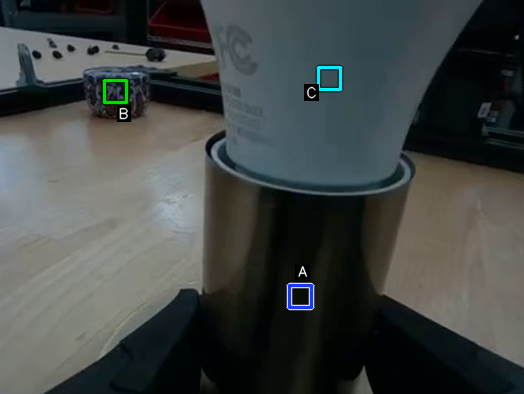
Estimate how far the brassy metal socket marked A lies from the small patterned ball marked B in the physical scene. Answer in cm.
around 34.7 centimetres
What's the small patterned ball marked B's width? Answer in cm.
around 5.6 centimetres
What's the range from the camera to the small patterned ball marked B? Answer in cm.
around 37.0 centimetres
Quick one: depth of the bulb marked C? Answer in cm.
around 6.0 centimetres
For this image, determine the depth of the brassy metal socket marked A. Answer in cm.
around 7.8 centimetres
